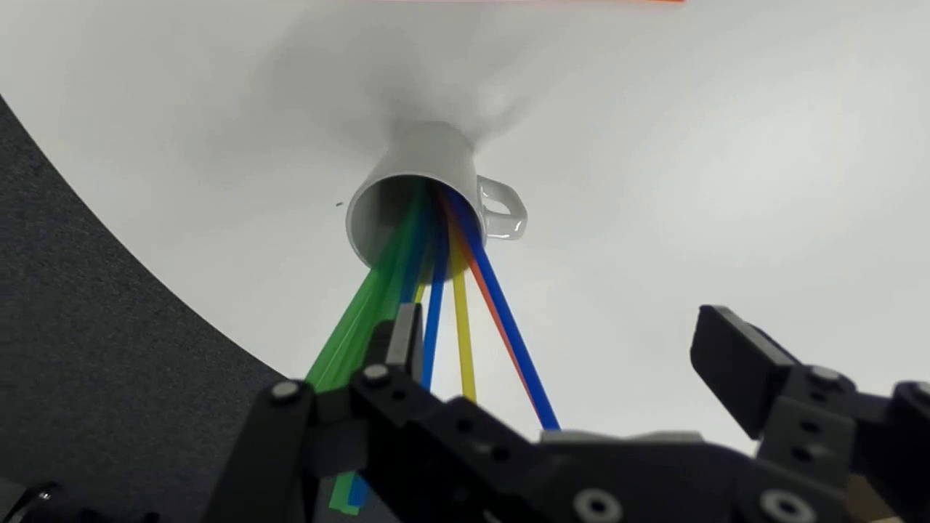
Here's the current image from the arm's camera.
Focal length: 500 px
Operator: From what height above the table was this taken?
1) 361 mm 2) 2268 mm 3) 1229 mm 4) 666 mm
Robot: 1
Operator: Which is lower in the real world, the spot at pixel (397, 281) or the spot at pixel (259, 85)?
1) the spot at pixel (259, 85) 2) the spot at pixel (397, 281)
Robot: 1
